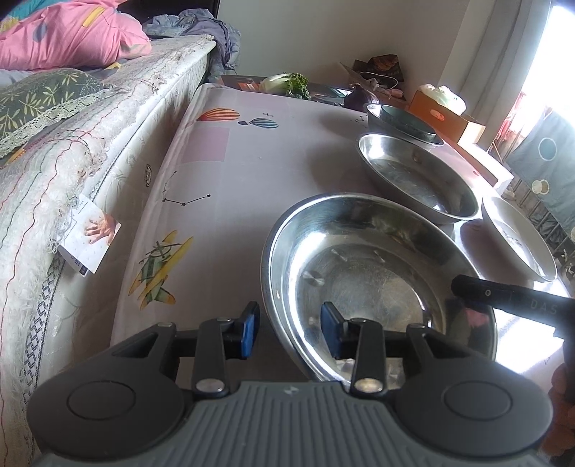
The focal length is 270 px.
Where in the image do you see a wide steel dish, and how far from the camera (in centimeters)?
[358, 259], 20.4 centimeters

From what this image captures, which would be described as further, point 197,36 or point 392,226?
point 197,36

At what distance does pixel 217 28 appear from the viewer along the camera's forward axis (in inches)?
41.88

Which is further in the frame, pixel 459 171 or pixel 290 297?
pixel 459 171

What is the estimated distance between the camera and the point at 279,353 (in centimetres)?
15.4

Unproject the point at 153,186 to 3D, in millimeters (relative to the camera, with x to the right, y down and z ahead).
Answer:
(-156, -67, 275)

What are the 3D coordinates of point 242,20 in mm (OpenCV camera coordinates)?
(-311, -1489, 1284)

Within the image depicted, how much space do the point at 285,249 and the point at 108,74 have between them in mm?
555

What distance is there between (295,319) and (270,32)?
1.926m

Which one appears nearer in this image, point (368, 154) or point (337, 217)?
point (337, 217)

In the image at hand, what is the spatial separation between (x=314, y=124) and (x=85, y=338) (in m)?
0.451

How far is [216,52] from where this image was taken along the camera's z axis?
118.3 centimetres

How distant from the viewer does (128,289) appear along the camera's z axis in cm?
18.0

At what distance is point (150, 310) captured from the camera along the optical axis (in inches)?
6.33

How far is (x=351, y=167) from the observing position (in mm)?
344

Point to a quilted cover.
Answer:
(71, 172)

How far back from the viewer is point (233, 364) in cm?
14.7

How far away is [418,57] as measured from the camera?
1303 mm

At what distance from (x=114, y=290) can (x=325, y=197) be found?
10.46 inches

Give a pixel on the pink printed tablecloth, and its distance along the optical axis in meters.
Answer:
(223, 172), 0.275 meters
